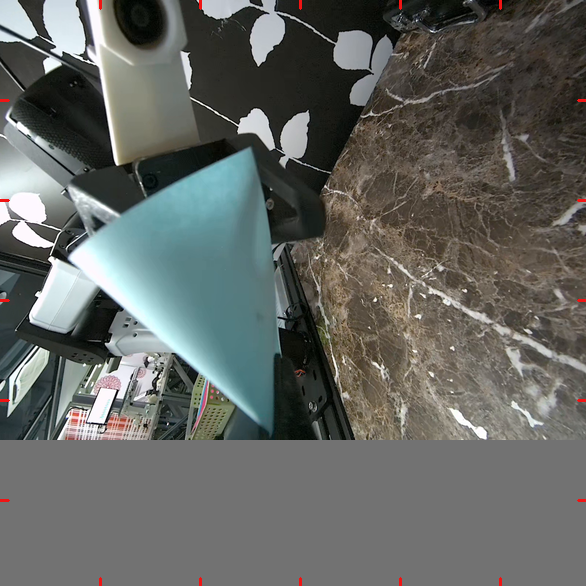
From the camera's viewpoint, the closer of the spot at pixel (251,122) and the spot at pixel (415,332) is the spot at pixel (415,332).
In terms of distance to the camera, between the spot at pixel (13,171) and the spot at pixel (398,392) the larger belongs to the spot at pixel (13,171).
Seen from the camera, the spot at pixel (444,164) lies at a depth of 33.1 centimetres.
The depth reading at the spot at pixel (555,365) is 19.3 centimetres.
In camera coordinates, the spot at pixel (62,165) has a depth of 15.0 centimetres.
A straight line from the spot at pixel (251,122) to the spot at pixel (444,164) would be 40.5 centimetres long.
